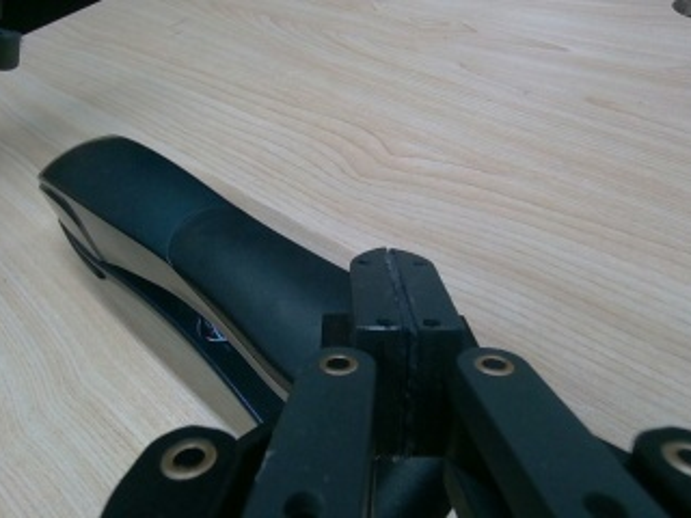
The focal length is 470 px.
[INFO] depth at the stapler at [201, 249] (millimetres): 174
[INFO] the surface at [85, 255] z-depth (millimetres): 236
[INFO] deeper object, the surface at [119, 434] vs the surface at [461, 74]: surface at [461, 74]
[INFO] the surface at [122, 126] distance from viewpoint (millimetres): 342
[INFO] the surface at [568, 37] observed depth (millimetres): 340
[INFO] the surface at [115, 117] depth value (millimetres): 351
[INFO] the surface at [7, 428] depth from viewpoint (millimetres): 193
